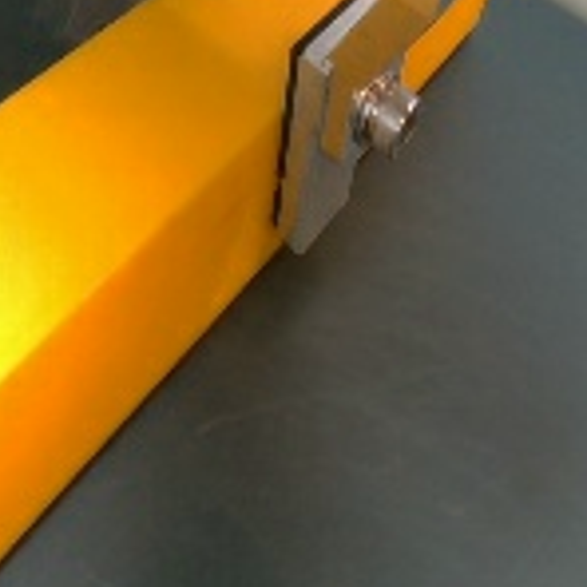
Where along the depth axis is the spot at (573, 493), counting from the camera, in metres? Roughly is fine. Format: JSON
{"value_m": 0.14}
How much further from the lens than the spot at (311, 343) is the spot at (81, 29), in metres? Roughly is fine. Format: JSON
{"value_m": 0.02}
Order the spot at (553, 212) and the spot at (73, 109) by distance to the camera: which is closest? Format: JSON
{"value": "spot at (73, 109)"}
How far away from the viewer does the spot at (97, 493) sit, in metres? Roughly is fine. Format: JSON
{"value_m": 0.12}
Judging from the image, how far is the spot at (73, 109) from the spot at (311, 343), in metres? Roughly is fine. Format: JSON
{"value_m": 0.06}
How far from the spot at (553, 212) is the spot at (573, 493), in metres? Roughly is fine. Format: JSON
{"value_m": 0.06}
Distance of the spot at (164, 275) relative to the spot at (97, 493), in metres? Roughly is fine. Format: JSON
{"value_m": 0.04}
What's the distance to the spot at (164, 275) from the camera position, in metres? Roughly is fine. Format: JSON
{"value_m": 0.11}
